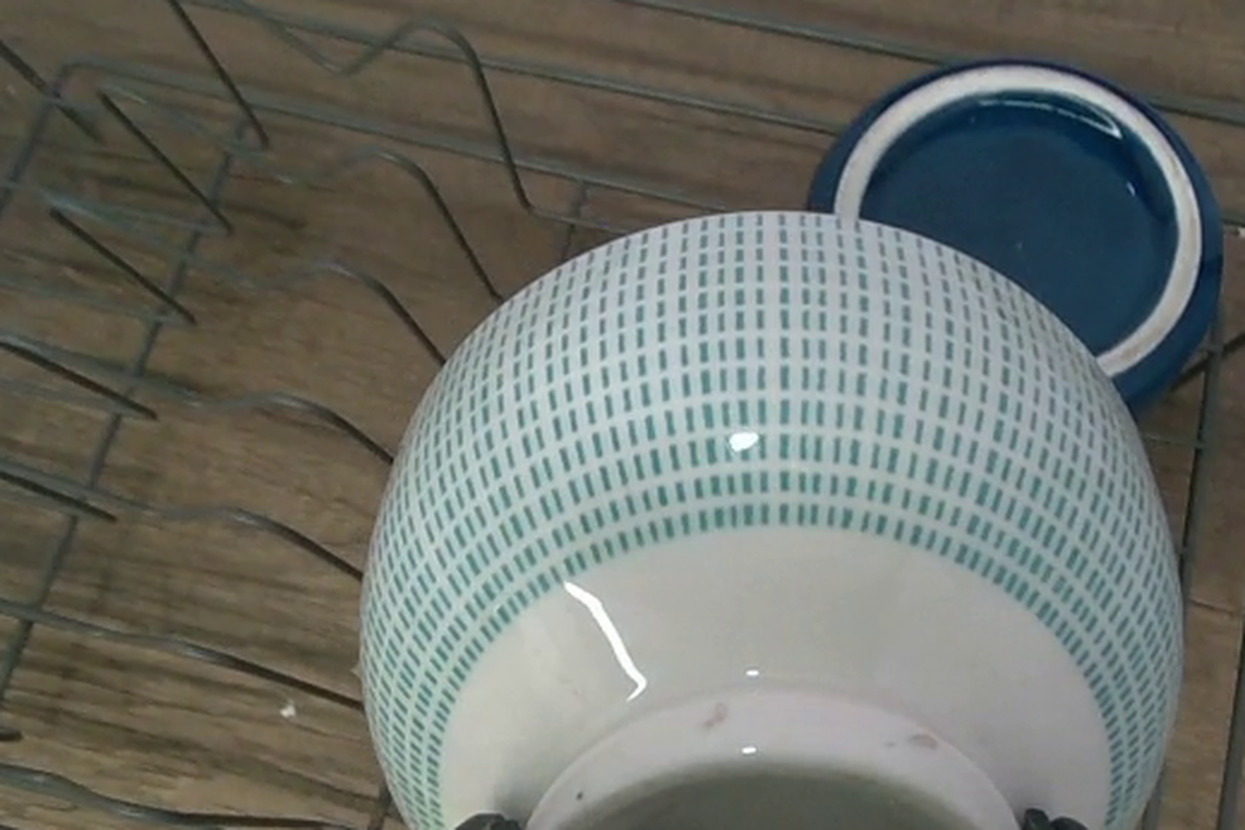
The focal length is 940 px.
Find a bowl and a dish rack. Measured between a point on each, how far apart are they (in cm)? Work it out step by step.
Bowl: pixel (771, 584), depth: about 8.3 cm
Dish rack: pixel (169, 181), depth: about 30.3 cm
Difference across the image: about 22.8 cm
Depth difference = 30.3 - 8.3 = 22.0 cm
Distance = sqrt(difference across the image^2 + depth difference^2) = sqrt(22.8^2 + 22.0^2) = 31.7 cm
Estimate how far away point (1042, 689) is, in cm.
9.1
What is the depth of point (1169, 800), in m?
0.26
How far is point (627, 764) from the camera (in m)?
0.08
